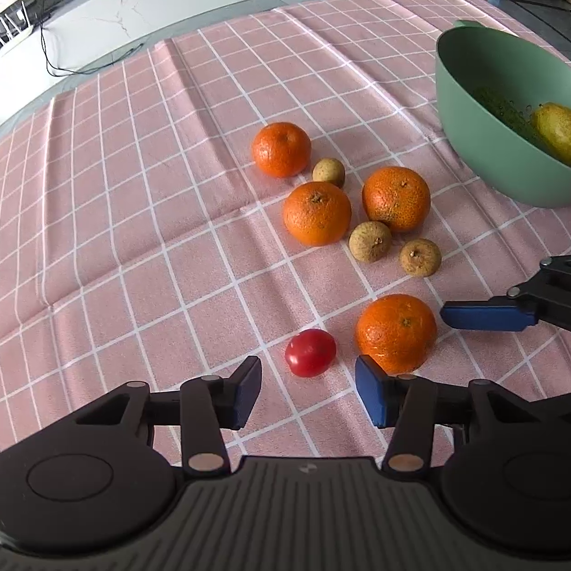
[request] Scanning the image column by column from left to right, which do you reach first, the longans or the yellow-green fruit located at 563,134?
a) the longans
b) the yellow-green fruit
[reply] a
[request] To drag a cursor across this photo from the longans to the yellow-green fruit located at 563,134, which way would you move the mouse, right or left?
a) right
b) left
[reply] a
